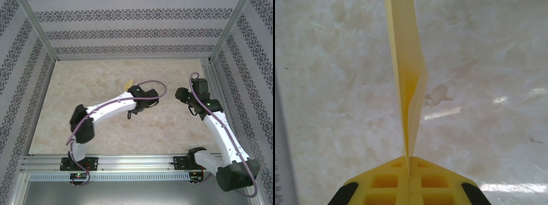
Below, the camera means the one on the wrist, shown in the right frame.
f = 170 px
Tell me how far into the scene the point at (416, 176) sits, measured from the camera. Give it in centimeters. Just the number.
6.9

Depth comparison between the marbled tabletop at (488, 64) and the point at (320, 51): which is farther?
point at (320, 51)

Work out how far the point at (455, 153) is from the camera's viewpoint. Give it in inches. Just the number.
9.4

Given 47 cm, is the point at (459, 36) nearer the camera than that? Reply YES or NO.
YES.

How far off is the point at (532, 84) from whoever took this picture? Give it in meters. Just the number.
0.186

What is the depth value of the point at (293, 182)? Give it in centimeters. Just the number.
50.4

